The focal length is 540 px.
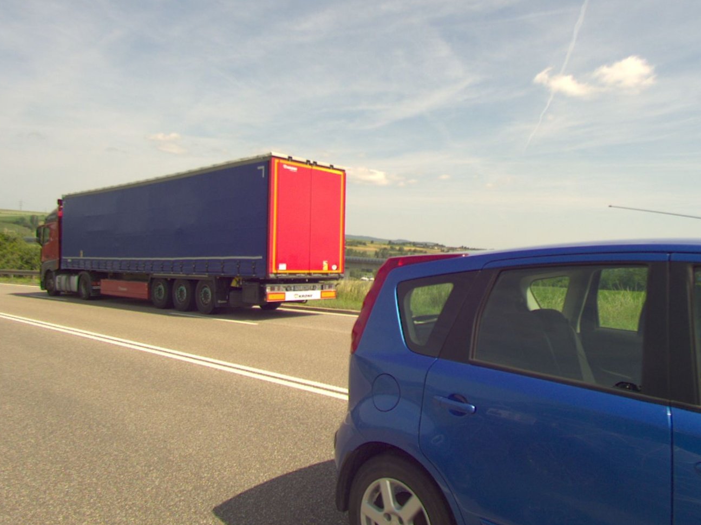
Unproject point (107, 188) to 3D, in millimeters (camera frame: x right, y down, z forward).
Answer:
(-8555, -2542, 19436)

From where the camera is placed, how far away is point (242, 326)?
1269cm

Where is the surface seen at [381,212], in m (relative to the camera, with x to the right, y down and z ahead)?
(0.75, -1.19, 13.00)

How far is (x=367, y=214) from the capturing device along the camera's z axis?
12.7 meters

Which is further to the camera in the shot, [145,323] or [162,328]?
[145,323]

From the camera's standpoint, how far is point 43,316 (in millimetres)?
15498

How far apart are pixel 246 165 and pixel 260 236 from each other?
6.20 feet

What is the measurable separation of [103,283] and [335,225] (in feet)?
36.6

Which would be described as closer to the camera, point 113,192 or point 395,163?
point 395,163

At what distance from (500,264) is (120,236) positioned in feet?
59.5

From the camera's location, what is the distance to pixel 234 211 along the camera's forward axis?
13957 mm

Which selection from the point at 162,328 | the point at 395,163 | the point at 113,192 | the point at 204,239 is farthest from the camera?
the point at 113,192

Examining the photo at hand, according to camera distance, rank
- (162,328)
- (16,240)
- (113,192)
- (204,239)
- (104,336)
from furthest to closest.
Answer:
(16,240), (113,192), (204,239), (162,328), (104,336)

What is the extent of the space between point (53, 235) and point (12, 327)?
10855 mm

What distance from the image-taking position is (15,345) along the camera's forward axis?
389 inches

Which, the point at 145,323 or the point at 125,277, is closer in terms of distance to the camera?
the point at 145,323

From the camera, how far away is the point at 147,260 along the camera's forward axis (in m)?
17.3

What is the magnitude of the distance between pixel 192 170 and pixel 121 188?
15.3 ft

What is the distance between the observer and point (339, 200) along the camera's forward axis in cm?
1195

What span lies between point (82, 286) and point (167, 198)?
702cm

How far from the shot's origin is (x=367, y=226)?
1266cm

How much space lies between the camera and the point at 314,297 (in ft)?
15.5

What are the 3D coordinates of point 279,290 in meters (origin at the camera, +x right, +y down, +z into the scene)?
(-1.73, 0.65, 13.33)
